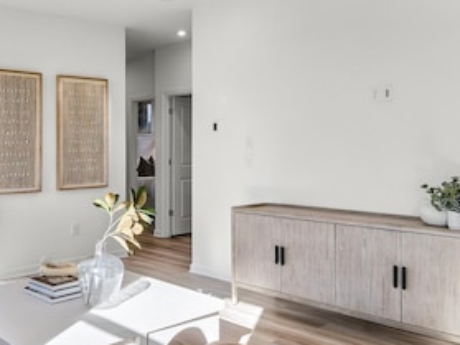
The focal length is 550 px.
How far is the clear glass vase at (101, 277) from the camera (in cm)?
279.7
